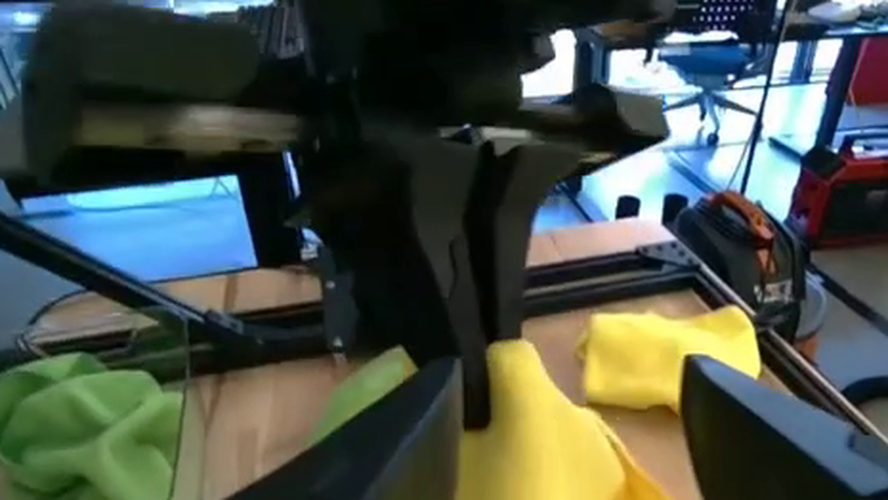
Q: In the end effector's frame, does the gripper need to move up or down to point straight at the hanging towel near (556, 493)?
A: You'd move down.
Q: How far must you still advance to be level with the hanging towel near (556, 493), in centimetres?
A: Estimated 2.7 cm.
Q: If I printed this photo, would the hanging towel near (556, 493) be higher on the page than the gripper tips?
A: No.
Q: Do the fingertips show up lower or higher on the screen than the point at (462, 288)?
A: In the picture, the fingertips appear lower than the point at (462, 288).
